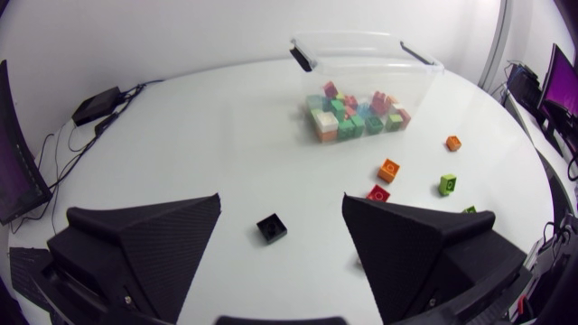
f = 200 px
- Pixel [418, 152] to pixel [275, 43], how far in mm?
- About 568 mm
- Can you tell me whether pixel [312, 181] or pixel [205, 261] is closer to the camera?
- Pixel [205, 261]
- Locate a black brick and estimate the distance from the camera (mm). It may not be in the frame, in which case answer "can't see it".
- [272, 228], 274 mm
